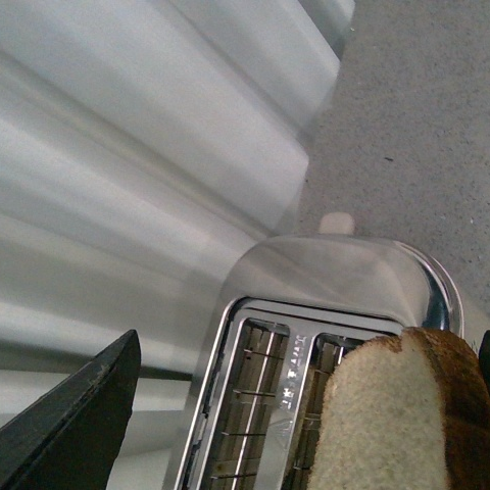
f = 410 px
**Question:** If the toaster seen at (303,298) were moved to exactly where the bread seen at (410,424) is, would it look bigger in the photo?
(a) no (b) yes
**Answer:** b

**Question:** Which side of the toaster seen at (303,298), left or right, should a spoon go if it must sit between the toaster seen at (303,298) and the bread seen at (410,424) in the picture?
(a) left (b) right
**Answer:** b

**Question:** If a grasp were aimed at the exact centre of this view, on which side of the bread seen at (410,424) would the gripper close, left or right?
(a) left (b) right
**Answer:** a

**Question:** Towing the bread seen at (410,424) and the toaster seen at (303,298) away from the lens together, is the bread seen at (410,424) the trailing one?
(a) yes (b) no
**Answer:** a

